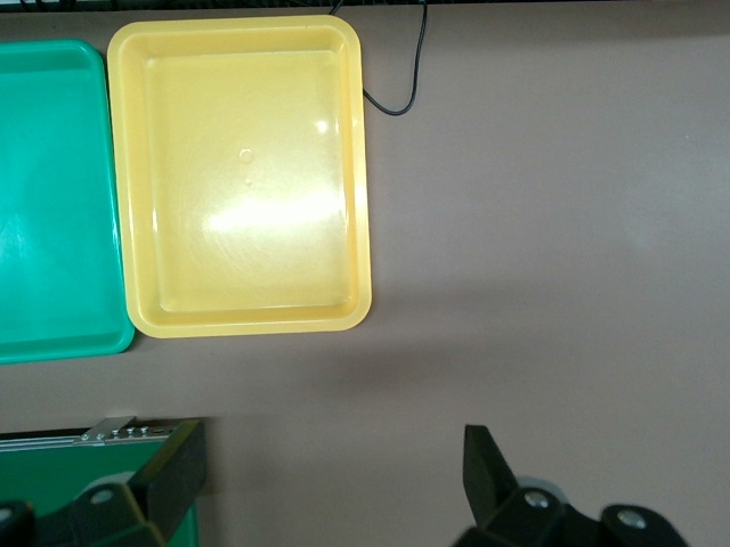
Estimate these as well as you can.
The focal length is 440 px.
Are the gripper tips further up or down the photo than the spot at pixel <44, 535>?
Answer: up
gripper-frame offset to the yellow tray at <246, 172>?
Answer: 12.1 cm left / 13.6 cm up / 34.8 cm forward
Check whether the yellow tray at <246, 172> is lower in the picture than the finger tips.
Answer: no
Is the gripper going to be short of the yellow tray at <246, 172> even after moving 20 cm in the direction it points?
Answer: yes
